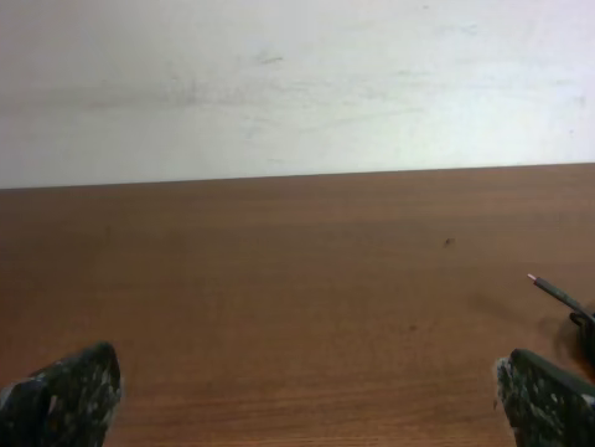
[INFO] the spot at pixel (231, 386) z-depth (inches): 11.6
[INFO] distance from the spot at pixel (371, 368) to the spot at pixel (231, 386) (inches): 4.1
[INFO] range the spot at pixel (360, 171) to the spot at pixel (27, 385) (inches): 23.1
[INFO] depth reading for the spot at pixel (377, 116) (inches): 23.0
